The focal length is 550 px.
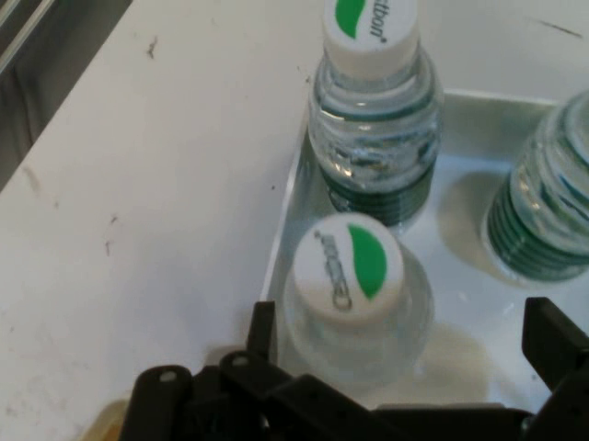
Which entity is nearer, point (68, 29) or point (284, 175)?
point (284, 175)

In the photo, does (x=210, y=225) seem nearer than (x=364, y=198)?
No

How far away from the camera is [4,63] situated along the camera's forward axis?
0.517 metres

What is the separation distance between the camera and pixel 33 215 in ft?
1.319

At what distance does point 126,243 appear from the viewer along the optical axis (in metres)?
0.383

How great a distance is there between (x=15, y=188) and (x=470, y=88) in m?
0.330

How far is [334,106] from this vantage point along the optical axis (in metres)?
0.217

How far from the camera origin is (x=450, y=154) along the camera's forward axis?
0.355m

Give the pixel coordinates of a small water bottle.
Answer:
(354, 295)

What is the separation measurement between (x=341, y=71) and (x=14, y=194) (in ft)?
1.014

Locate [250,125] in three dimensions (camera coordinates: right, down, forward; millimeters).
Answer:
(-31, -67, 392)

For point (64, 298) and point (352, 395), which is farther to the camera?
point (64, 298)

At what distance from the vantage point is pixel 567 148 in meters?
0.204

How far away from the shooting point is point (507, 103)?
0.285 m

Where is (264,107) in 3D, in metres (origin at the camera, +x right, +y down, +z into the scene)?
(-0.022, -0.080, 0.394)

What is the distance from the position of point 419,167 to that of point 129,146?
238mm

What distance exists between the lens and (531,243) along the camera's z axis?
0.254m

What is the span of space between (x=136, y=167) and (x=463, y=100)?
229mm
